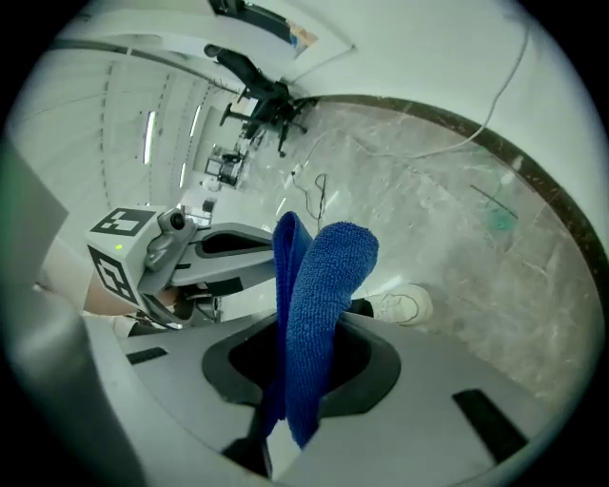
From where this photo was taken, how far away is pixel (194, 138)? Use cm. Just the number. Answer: 351.9
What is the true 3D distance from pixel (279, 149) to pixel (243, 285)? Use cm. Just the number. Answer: 168.9
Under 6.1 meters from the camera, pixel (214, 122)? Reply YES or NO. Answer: YES.
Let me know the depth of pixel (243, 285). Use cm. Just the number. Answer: 11.6
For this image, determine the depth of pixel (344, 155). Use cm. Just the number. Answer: 69.8
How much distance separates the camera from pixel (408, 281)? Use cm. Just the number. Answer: 37.9
